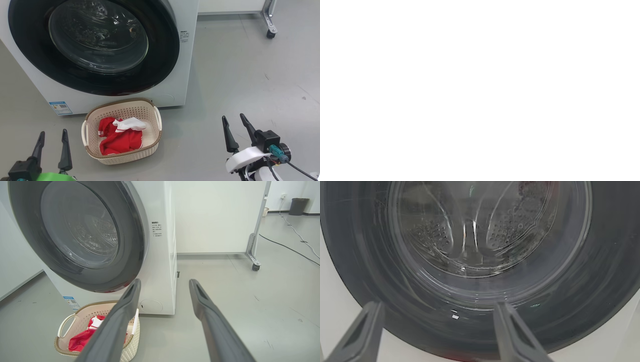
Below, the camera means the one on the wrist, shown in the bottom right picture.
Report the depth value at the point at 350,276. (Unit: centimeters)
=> ~39.8 centimeters.
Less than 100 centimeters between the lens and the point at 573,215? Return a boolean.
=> True
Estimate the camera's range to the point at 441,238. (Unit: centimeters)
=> ~46.0 centimeters.
